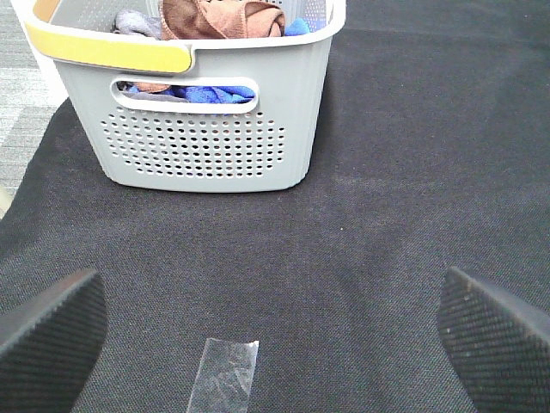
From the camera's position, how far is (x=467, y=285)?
0.11 metres

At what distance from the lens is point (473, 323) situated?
105 millimetres

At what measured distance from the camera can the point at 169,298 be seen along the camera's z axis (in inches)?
15.34

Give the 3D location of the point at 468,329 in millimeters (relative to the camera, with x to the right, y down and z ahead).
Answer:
(49, 35, 107)

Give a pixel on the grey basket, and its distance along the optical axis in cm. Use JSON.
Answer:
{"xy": [206, 146], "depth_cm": 41.1}

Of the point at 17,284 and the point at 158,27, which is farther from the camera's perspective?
the point at 158,27

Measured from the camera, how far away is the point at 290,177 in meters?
0.46

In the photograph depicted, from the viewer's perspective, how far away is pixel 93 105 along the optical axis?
37.7cm

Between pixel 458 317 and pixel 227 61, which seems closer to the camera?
pixel 458 317

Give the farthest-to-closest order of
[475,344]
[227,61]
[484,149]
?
[484,149] → [227,61] → [475,344]

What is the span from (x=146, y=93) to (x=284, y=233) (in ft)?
0.63

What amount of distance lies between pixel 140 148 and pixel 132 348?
0.600 feet

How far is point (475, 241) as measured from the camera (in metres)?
0.44

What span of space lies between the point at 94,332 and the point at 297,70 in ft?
0.90

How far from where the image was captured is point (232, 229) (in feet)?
1.45

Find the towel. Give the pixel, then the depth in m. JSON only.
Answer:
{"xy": [222, 20], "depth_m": 0.539}

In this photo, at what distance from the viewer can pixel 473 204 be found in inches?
18.45

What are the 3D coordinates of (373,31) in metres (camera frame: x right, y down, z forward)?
(0.165, -0.258, 0.705)

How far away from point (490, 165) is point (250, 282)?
0.32m
